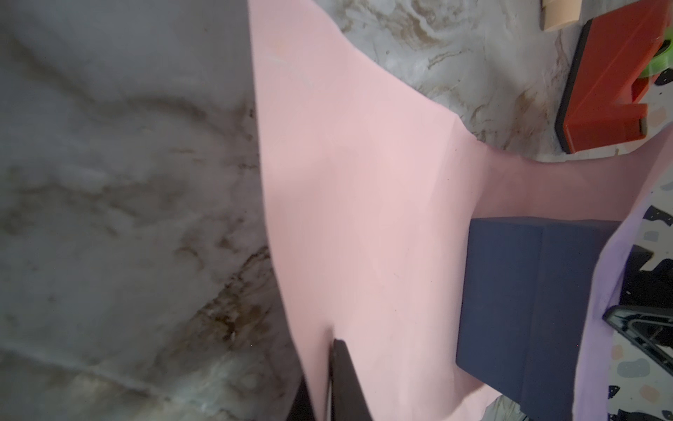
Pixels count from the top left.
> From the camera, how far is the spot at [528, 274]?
Maybe 165 millimetres.
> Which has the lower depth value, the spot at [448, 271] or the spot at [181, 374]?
The spot at [181, 374] is closer to the camera.
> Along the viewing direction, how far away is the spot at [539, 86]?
Roughly 251 millimetres from the viewpoint.
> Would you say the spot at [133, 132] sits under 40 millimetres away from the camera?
No.
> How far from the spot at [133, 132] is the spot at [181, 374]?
I get 86 millimetres.
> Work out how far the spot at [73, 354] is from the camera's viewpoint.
Approximately 76 millimetres.
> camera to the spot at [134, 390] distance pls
The depth is 86 millimetres.
